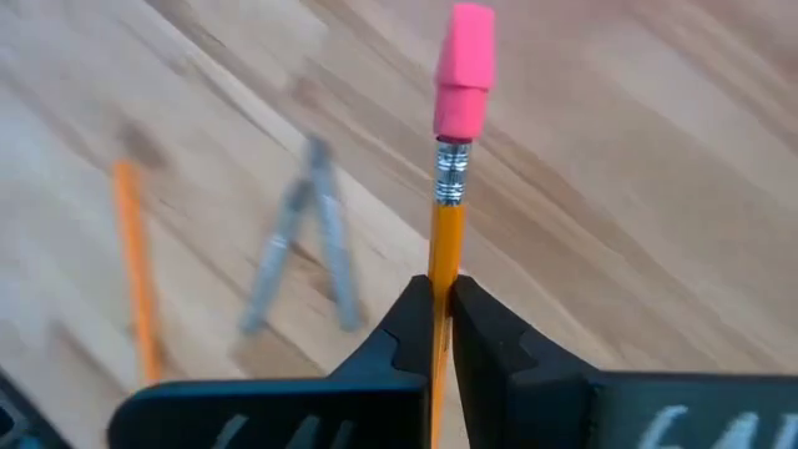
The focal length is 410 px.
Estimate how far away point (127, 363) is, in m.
0.256
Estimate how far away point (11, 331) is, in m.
0.293
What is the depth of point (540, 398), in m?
0.049
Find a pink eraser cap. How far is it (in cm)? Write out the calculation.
Location: (464, 76)
Edges: (437, 69), (493, 72)
Apparent size = sqrt((493 - 437)^2 + (72 - 69)^2) = 56 px
Actual size: about 1.1 cm
Depth = focal length * actual size / apparent size = 410 * 1.1 / 56 = 8.1 cm
